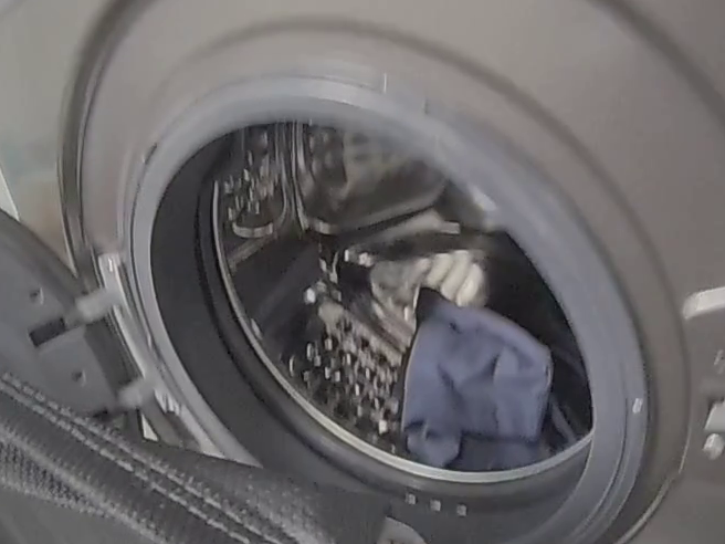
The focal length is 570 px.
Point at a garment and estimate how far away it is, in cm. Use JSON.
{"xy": [479, 372], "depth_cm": 43.1}
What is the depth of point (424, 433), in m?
0.41
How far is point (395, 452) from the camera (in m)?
0.44
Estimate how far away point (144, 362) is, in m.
0.42
